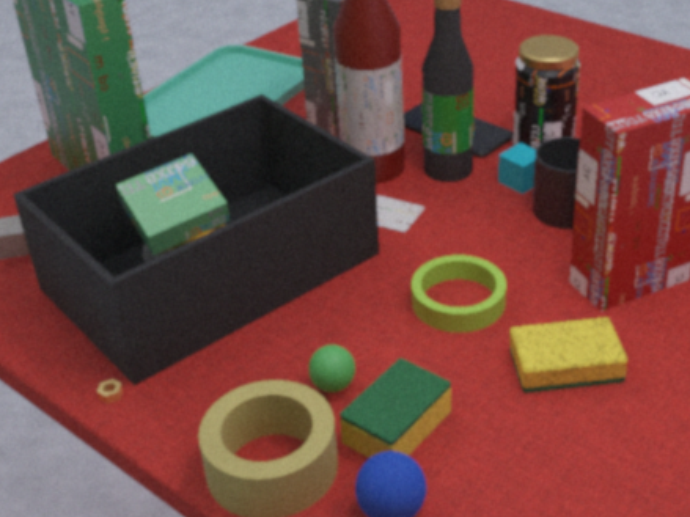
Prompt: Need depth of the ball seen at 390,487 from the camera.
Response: 32.0 inches

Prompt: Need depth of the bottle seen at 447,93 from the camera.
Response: 46.2 inches

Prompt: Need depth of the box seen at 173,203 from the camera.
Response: 41.6 inches

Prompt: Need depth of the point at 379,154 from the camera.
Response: 48.4 inches

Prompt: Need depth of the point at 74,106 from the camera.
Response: 47.3 inches

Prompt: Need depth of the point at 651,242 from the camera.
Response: 39.9 inches

